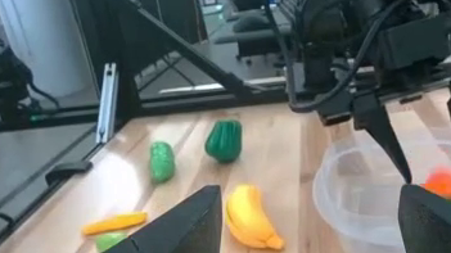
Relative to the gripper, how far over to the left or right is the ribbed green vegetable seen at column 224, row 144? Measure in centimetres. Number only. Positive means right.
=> -7.5
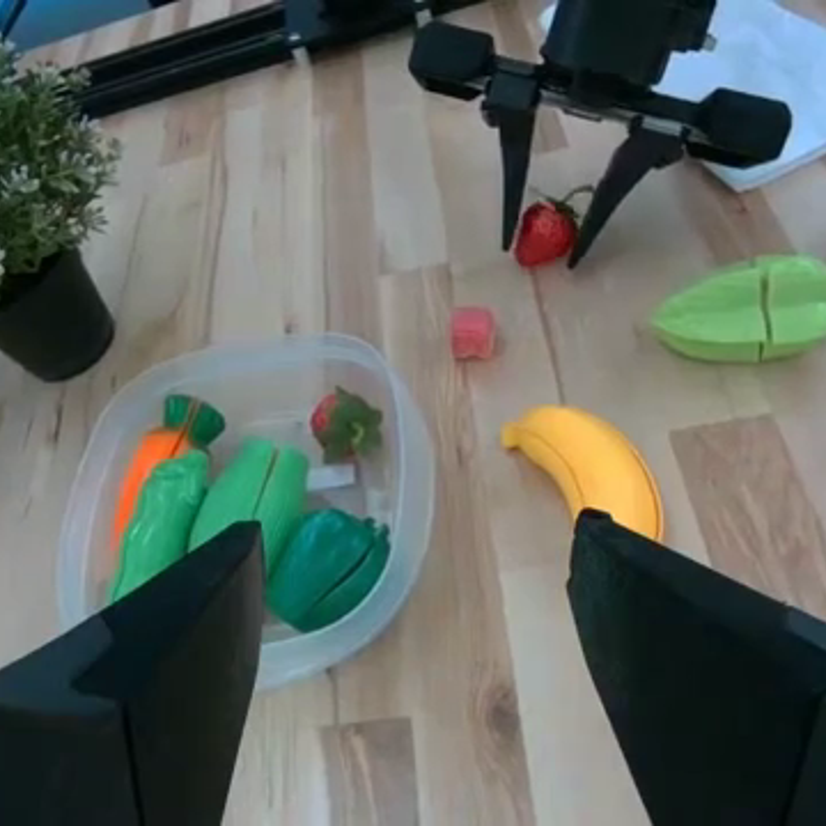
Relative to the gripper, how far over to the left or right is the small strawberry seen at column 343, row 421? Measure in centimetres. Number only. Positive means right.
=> -1.1
